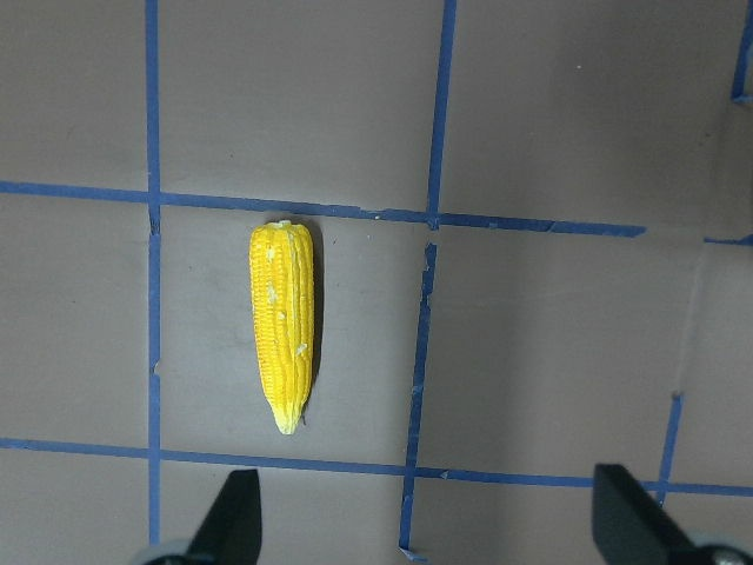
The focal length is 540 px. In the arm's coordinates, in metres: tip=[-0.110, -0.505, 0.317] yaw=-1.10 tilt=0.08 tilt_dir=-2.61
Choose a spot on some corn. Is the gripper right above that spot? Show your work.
Corn: pixel (280, 250)
Where the gripper would land: (392, 282)
Offset right in the image ≈ -0.089 m
Offset up in the image ≈ 0.035 m
Image right, in the arm's axes = (cos(yaw), sin(yaw)) = (cos(-1.10), sin(-1.10)) = (0.454, -0.891)
Image up, in the arm's axes = (-sin(yaw), cos(yaw)) = (0.891, 0.454)
Move = offset right × image right + offset up × image up = -0.089 × (0.454, -0.891) + 0.035 × (0.891, 0.454) = (-0.009, 0.095) m
Goal = tip + move = (-0.110, -0.505) + (-0.009, 0.095) = (-0.119, -0.410) m
Distance to move = √((-0.009)² + 0.095²) = 0.095 m
Lined up (within 0.02 m)? 0.095 ≥ 0.02, so no
